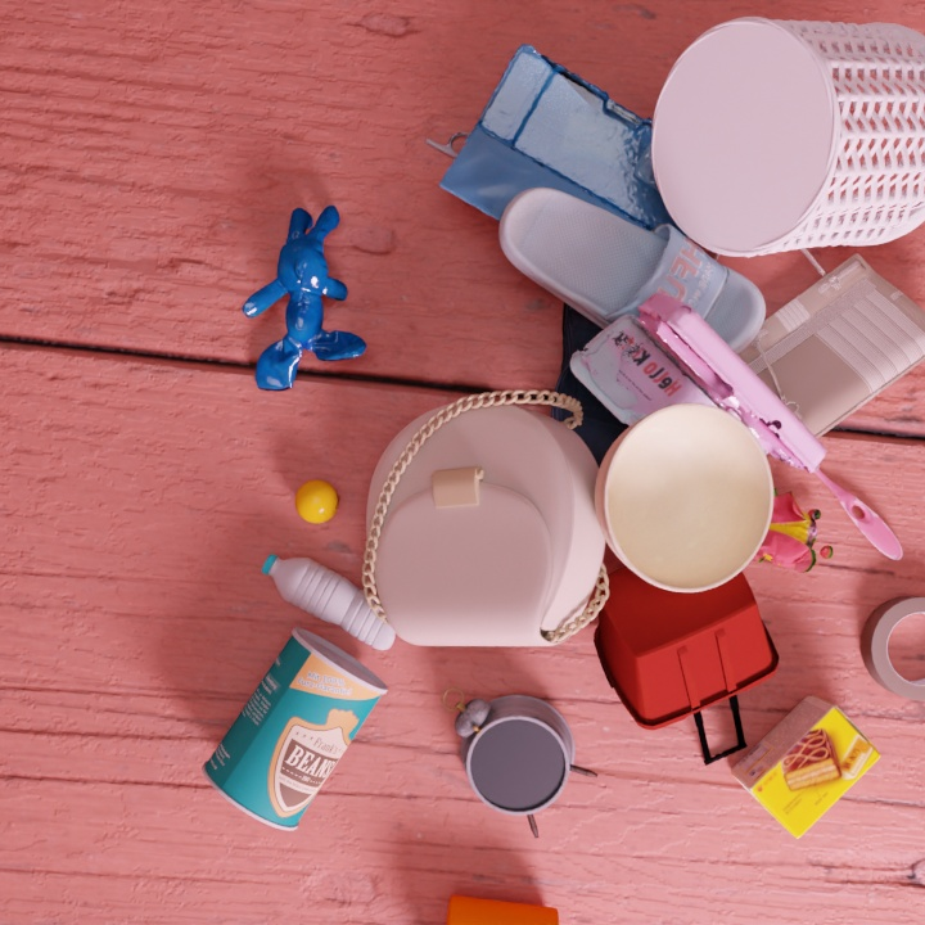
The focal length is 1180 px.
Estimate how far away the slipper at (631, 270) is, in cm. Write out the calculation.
Edge pixels: (498, 233), (765, 315)
True size across the line of sight ≈ 24.0 cm
Size in the image = √((765 - 498)² + (315 - 233)²) = 279 px
Distance from the camera = focal length × true size / size in the image = 1180 × 24.0 / 279 = 101.5 cm
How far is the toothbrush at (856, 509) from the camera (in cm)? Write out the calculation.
Edge pixels: (822, 470), (899, 560)
True size across the line of sight ≈ 11.0 cm
Size in the image = √((899 - 822)² + (560 - 470)²) = 118 px
Distance from the camera = focal length × true size / size in the image = 1180 × 11.0 / 118 = 110.0 cm
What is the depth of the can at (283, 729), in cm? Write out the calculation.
Edge pixels: (346, 652), (241, 810)
True size across the line of sight ≈ 16.7 cm
Size in the image = √((346 - 241)² + (810 - 652)²) = 190 px
Distance from the camera = focal length × true size / size in the image = 1180 × 16.7 / 190 = 103.7 cm
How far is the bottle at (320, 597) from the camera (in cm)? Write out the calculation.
Edge pixels: (262, 564), (395, 636)
True size across the line of sight ≈ 13.8 cm
Size in the image = √((395 - 262)² + (636 - 564)²) = 151 px
Distance from the camera = focal length × true size / size in the image = 1180 × 13.8 / 151 = 107.8 cm
